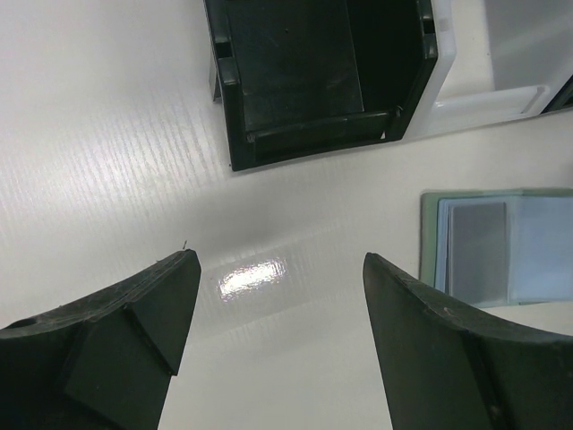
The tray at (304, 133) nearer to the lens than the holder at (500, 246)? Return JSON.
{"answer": true}

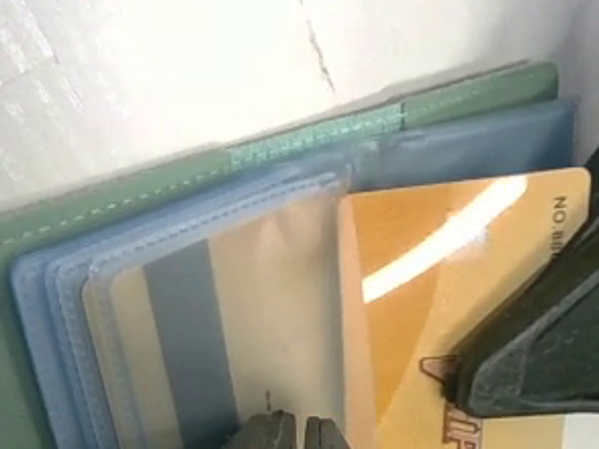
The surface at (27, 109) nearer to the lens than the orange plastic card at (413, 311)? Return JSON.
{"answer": true}

